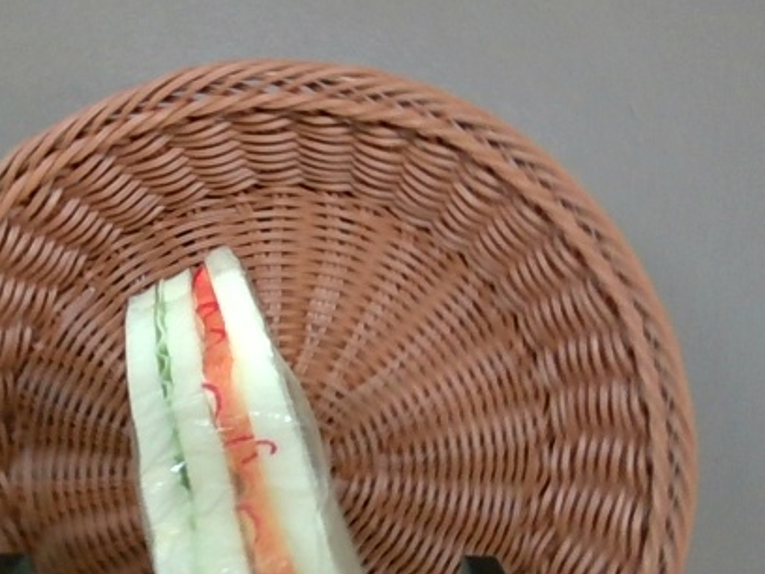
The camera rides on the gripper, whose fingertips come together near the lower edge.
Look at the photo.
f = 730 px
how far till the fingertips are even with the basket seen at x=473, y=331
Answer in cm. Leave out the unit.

13.6

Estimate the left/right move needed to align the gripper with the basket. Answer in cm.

8.1 right

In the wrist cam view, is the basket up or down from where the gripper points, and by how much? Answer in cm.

3.2 up

